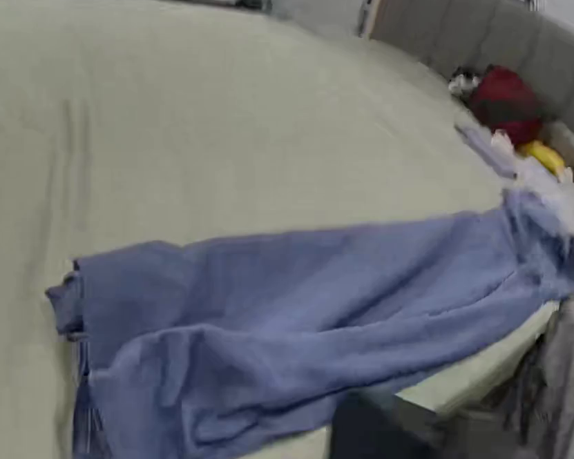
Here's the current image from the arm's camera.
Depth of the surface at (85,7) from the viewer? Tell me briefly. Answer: About 0.739 meters.
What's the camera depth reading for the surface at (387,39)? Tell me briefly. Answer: Its depth is about 1.377 meters.
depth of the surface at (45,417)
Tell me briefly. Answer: That's 0.153 meters.
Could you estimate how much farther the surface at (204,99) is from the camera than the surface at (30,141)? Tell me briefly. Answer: The surface at (204,99) sits 0.187 meters further back.
